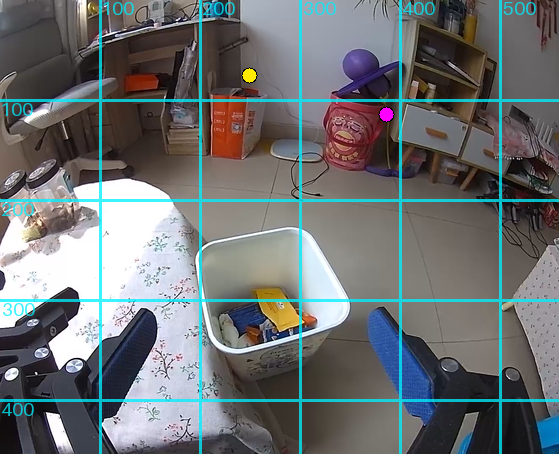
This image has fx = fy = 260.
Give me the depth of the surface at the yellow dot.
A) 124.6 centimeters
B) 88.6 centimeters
A)
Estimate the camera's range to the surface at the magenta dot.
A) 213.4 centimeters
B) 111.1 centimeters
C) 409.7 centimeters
B)
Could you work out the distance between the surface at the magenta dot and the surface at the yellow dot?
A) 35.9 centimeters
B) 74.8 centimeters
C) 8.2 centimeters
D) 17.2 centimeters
B)
